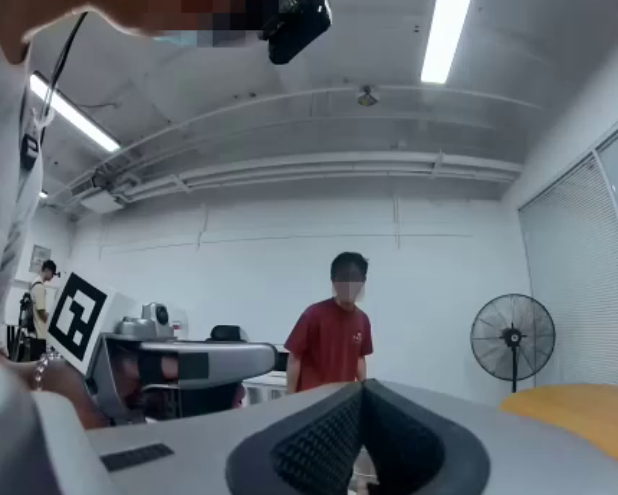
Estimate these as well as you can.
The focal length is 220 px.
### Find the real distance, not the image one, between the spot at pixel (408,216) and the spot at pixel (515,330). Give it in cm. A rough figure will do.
Looks like 171 cm.

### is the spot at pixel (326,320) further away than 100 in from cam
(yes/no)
No

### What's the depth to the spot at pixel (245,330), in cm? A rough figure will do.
253 cm, roughly.

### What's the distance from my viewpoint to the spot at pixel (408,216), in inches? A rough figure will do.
It's roughly 96 in from the lens.

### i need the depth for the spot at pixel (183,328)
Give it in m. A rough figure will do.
Around 2.73 m.

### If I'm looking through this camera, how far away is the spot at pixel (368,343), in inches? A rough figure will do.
The spot at pixel (368,343) sits about 47 in away.

